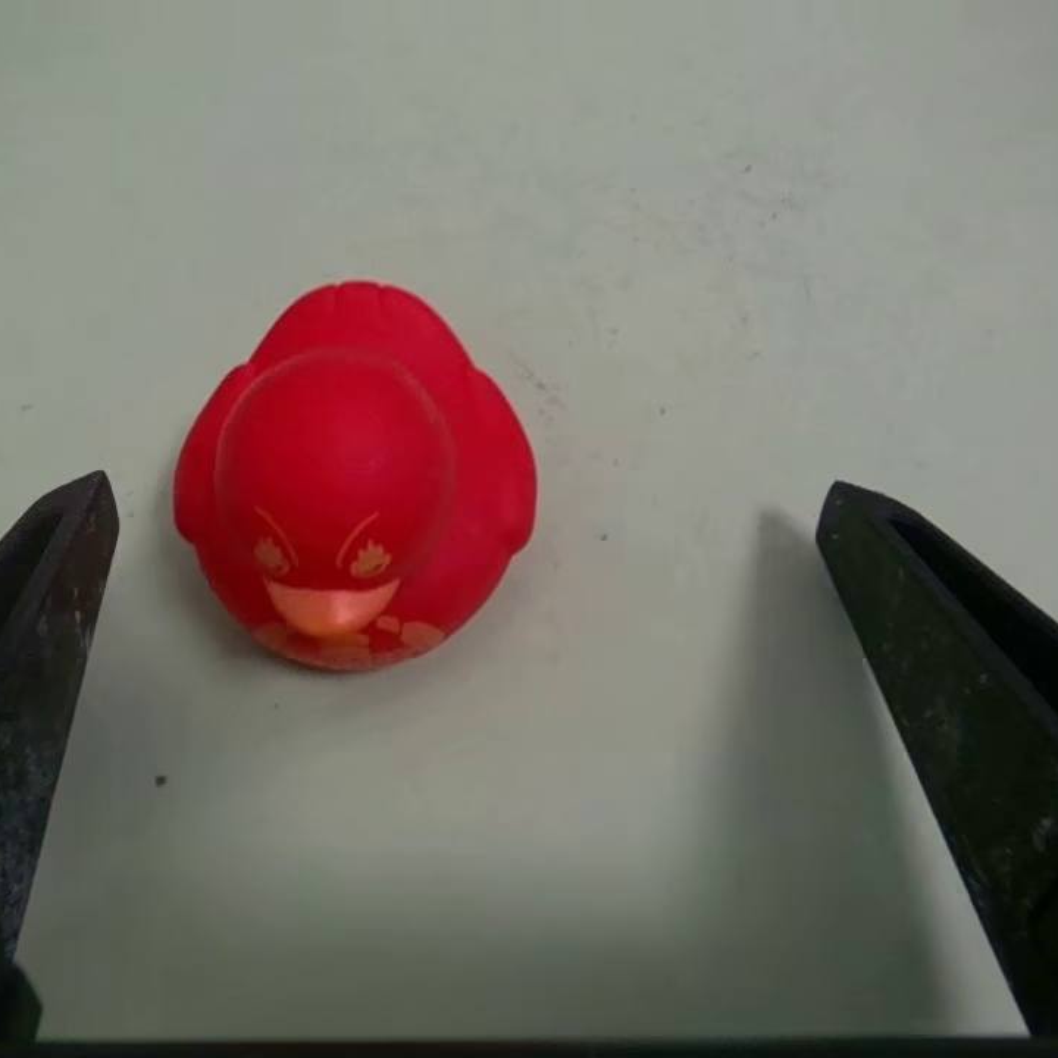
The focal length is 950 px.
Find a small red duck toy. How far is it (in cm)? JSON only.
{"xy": [356, 465], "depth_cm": 9.5}
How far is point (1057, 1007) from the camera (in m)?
0.078
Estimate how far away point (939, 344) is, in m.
0.146
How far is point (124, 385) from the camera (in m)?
0.151
